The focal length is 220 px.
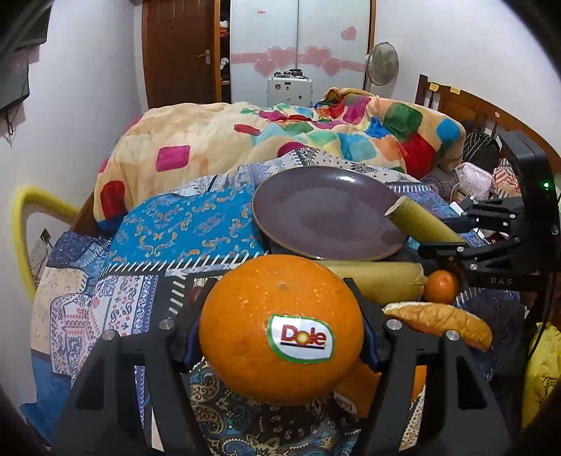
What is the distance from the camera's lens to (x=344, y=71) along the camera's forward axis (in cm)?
167.8

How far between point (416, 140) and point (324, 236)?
0.598 metres

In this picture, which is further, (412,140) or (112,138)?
(112,138)

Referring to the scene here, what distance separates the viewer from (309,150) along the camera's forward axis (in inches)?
17.81

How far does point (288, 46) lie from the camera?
1.462 meters

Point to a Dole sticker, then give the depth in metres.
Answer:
[281,329], 0.060 metres

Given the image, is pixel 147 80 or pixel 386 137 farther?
pixel 147 80

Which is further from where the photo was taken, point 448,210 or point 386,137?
point 386,137

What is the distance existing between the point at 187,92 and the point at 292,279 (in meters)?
2.683

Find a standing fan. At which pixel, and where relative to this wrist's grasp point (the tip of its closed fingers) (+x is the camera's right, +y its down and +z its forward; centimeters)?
[382,64], offset (82.2, -134.8, 111.0)

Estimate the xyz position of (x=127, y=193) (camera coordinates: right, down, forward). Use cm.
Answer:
(-41.7, -8.9, 47.0)

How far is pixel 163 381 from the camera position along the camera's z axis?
1.68 inches

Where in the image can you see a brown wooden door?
(178, 52)

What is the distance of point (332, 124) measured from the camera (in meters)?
0.687

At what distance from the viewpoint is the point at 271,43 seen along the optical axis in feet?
4.657

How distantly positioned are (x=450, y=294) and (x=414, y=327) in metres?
0.071

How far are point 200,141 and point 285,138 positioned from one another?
0.748 ft

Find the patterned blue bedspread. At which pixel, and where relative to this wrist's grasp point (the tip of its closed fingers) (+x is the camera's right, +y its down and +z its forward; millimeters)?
(182, 224), offset (-122, -37, 118)

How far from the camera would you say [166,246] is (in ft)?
0.726

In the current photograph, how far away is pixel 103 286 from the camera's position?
0.173 meters

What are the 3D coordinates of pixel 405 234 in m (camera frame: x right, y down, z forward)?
(0.133, 0.009, 0.205)
